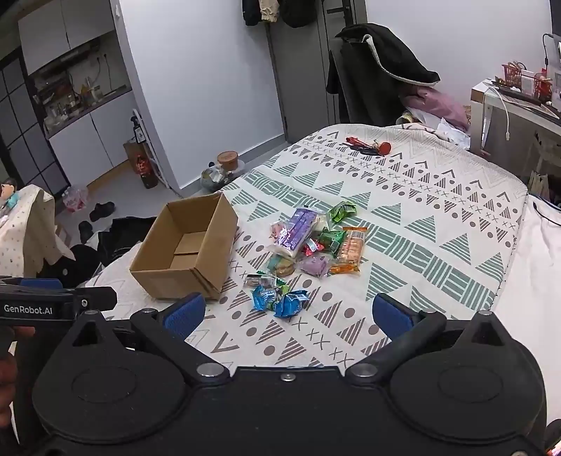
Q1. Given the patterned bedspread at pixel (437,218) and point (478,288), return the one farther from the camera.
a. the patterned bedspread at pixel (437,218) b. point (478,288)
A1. a

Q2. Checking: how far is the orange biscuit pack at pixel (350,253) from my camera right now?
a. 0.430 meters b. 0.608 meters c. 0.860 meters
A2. a

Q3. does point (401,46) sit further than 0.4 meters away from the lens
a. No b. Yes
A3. b

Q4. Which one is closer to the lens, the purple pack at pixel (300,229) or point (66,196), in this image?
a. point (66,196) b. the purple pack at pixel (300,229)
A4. b

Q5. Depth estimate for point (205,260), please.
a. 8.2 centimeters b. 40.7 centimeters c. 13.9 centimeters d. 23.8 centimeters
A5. b

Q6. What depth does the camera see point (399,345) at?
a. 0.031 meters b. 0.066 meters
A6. b

